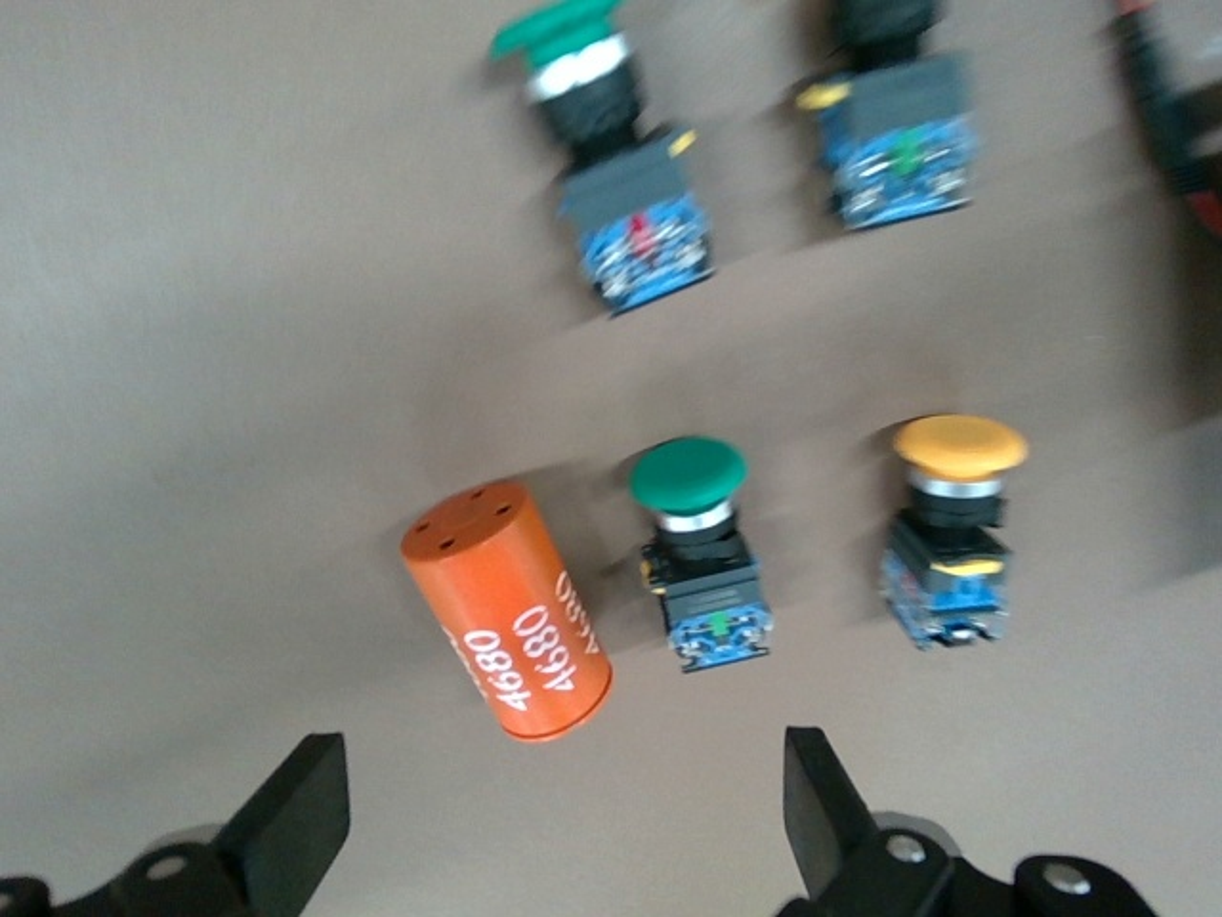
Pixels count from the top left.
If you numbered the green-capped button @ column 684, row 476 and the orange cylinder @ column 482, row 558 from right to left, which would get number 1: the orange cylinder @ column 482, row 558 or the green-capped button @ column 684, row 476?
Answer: the green-capped button
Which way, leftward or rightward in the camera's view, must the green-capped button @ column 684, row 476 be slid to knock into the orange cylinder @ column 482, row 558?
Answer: leftward
